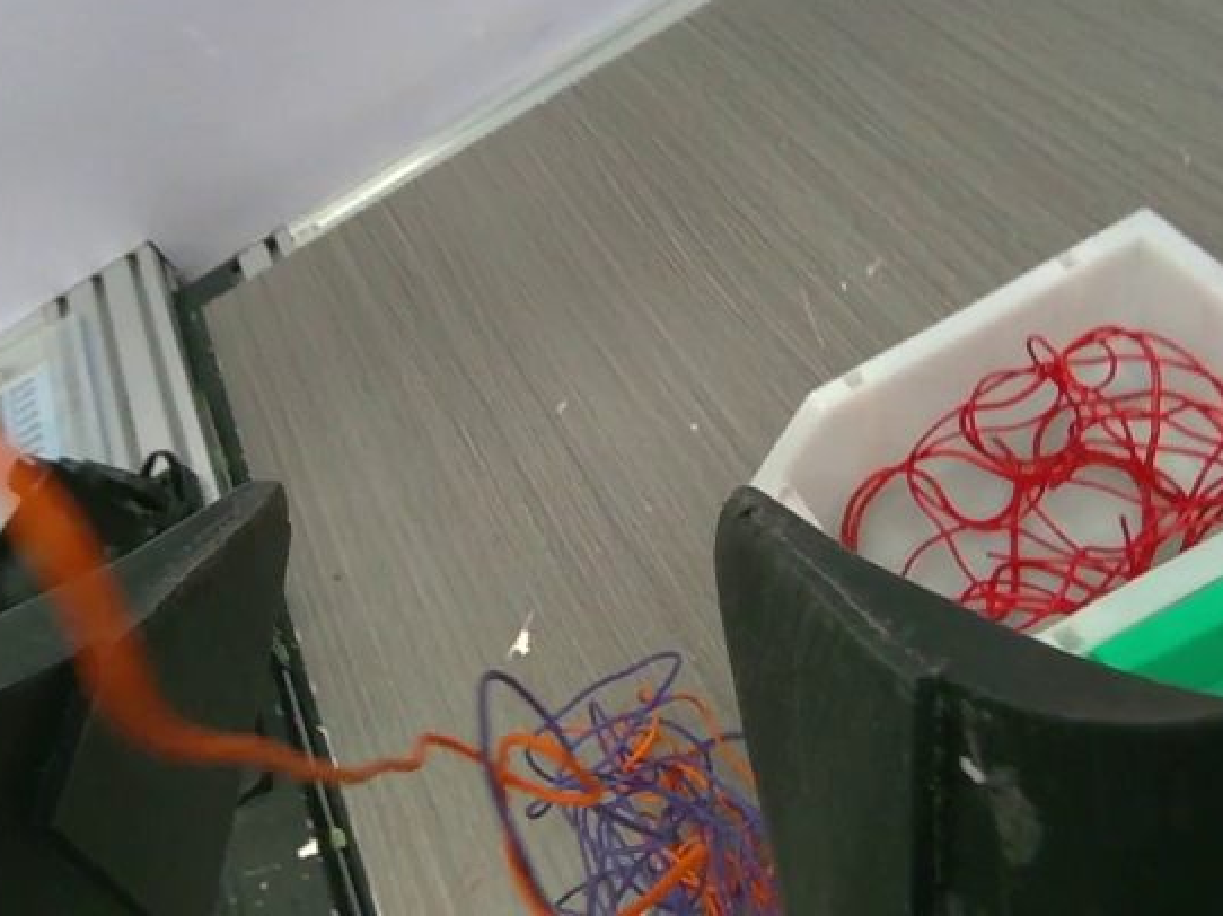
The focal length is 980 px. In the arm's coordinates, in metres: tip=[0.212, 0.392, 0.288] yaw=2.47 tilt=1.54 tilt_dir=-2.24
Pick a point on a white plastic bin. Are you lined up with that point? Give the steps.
White plastic bin: at (1133, 278)
Spot straight below the gripper: (748, 871)
Offset right in the image ≈ 0.177 m
Offset up in the image ≈ 0.169 m
Image right, in the arm's axes = (cos(yaw), sin(yaw)) = (cos(2.47), sin(2.47)) = (-0.783, 0.622)
Image up, in the arm's axes = (-sin(yaw), cos(yaw)) = (-0.622, -0.783)
Move = offset right × image right + offset up × image up = 0.177 × (-0.783, 0.622) + 0.169 × (-0.622, -0.783) = (-0.244, -0.022) m
Goal = tip + move = (0.212, 0.392) + (-0.244, -0.022) = (-0.032, 0.370) m
Distance to move = √((-0.244)² + (-0.022)²) = 0.245 m
Lined up (within 0.02 m)? 0.245 ≥ 0.02, so no
